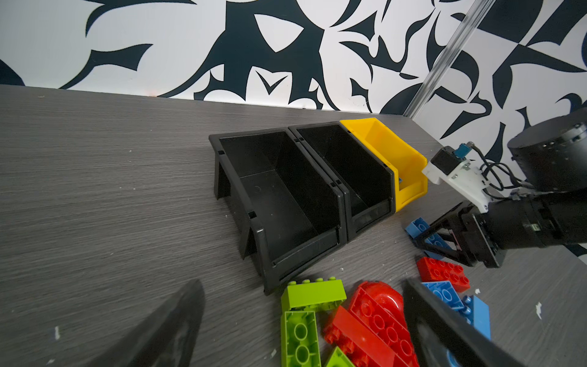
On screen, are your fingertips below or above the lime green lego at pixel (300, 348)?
Above

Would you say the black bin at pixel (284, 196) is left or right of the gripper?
Left

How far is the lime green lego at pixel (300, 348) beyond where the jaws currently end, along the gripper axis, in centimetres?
4.0 centimeters

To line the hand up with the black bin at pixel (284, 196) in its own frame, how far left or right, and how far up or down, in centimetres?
Left: 2.3 centimeters / down: 9.0 centimeters

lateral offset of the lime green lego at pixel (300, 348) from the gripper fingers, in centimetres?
Right: 0.1 centimeters

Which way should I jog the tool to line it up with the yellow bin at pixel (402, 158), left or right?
Right

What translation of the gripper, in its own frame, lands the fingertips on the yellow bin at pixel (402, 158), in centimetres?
Right: 21.8 centimeters / down: 7.6 centimeters / forward: 33.6 centimeters

